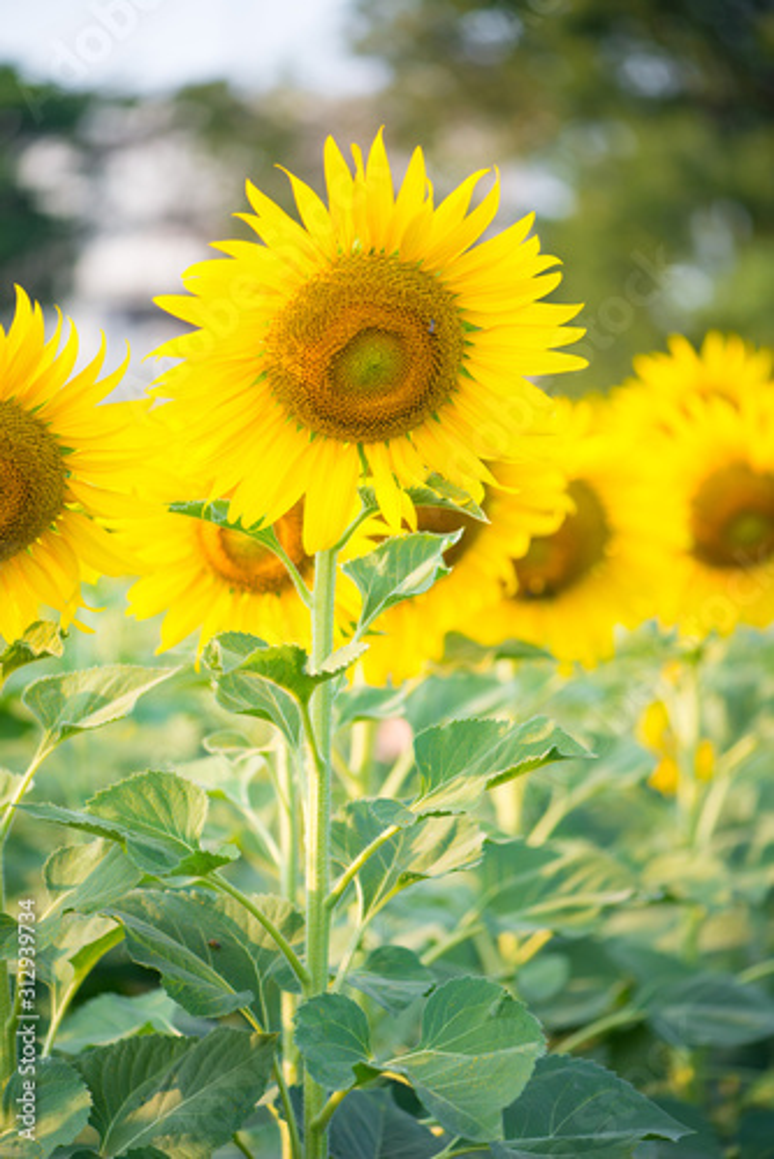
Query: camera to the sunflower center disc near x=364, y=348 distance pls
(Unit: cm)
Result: ~94.0 centimetres.
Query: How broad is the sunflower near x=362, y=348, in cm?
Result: ~19.9 centimetres.
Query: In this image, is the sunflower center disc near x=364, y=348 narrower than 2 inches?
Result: No.
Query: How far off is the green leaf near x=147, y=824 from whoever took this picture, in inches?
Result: ~34.4 inches.
